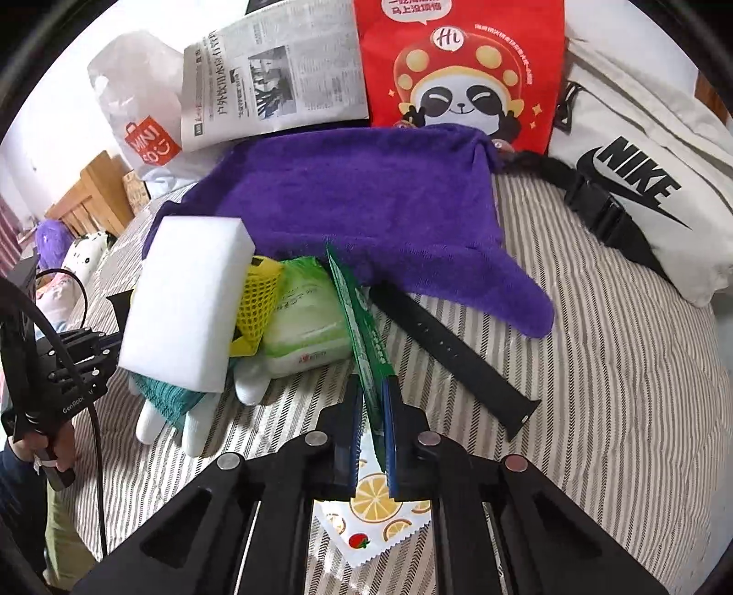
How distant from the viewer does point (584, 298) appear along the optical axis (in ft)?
0.578

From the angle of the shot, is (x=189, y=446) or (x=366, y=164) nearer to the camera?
(x=189, y=446)

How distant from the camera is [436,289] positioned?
0.185 metres

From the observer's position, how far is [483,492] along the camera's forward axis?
2.45 inches

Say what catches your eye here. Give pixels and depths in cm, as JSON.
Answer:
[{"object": "wipes pack", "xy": [306, 330], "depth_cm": 15.4}, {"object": "lemon-print sachet", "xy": [373, 503], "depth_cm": 12.2}, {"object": "flat green packet", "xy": [357, 321], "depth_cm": 14.1}]

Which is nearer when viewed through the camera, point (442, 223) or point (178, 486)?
point (178, 486)

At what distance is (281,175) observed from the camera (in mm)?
312

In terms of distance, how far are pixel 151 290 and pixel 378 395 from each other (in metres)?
0.118

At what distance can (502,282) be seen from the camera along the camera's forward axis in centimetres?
15.8

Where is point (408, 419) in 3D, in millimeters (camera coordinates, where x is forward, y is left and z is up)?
(90, -12, -36)

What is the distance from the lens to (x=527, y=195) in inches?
9.89

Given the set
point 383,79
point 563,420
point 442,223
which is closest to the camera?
point 563,420

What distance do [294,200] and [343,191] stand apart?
2.08 inches

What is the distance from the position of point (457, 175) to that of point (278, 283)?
22.0cm

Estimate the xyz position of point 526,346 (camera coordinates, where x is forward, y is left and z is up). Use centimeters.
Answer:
(16.3, -10.0, -2.3)

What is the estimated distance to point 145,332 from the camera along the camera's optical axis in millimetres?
99

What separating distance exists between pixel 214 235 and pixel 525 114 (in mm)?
332

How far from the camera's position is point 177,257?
109mm
